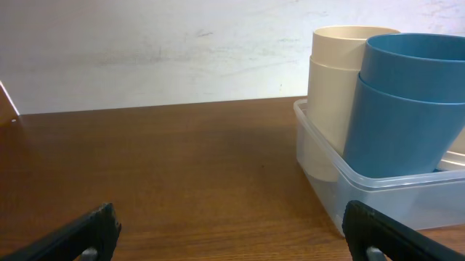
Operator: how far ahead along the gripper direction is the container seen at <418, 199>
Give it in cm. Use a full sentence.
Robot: The fingertips would come level with the container seen at <418, 199> after a forward move of 11.0 centimeters.
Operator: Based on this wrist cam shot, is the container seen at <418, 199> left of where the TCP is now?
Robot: Nope
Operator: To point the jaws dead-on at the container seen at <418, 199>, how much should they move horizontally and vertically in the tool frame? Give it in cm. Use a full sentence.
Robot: Aligning the claw with the container seen at <418, 199> in the gripper frame takes 18.8 centimeters right and 9.2 centimeters down.
